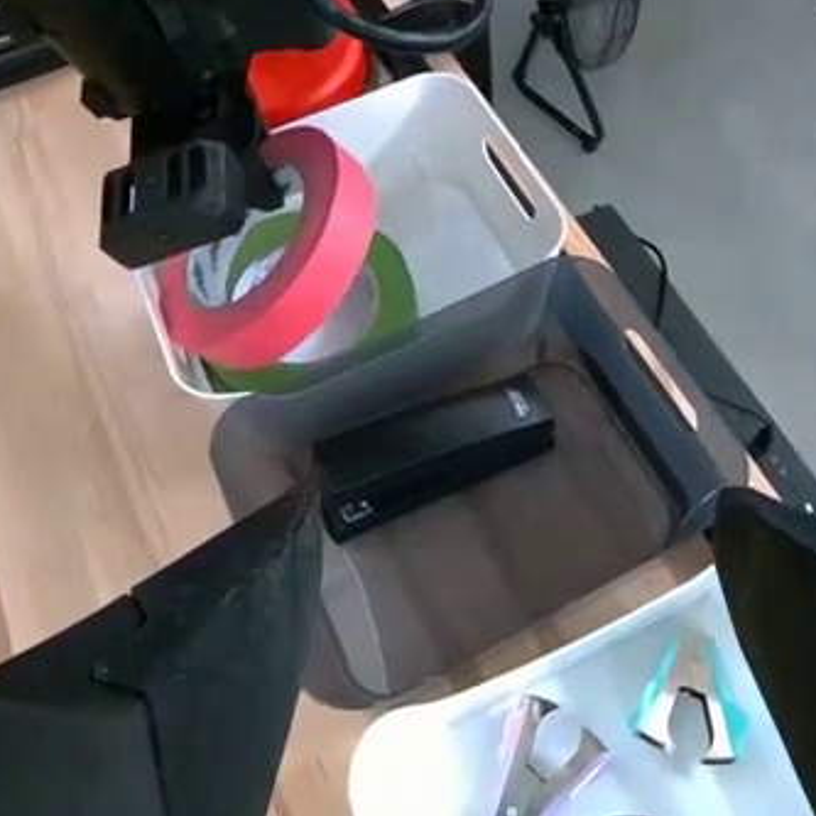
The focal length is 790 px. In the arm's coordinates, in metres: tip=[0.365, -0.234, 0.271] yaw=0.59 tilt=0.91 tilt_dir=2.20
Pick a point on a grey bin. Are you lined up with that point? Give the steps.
Grey bin: at (638, 466)
Going straight down, the gripper lands at: (514, 750)
Error right in the picture ≈ 0.067 m
Error up in the picture ≈ 0.132 m
Picture right, in the arm's axes = (cos(yaw), sin(yaw)) = (cos(0.59), sin(0.59)) = (0.831, 0.556)
Picture up, in the arm's axes = (-sin(yaw), cos(yaw)) = (-0.556, 0.831)
Move = error right × picture right + error up × picture up = 0.067 × (0.831, 0.556) + 0.132 × (-0.556, 0.831) = (-0.018, 0.147) m
Target = tip + move = (0.365, -0.234) + (-0.018, 0.147) = (0.347, -0.087) m
Distance to move = √((-0.018)² + 0.147²) = 0.148 m
Lined up (within 0.02 m)? 0.148 ≥ 0.02, so no
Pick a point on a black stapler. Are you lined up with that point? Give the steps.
Black stapler: at (437, 461)
Going straight down, the gripper lands at: (514, 750)
Error right in the picture ≈ -0.031 m
Error up in the picture ≈ 0.118 m
Picture right, in the arm's axes = (cos(yaw), sin(yaw)) = (cos(0.59), sin(0.59)) = (0.831, 0.556)
Picture up, in the arm's axes = (-sin(yaw), cos(yaw)) = (-0.556, 0.831)
Move = error right × picture right + error up × picture up = -0.031 × (0.831, 0.556) + 0.118 × (-0.556, 0.831) = (-0.091, 0.081) m
Target = tip + move = (0.365, -0.234) + (-0.091, 0.081) = (0.274, -0.153) m
Distance to move = √((-0.091)² + 0.081²) = 0.122 m
Lined up (within 0.02 m)? 0.122 ≥ 0.02, so no
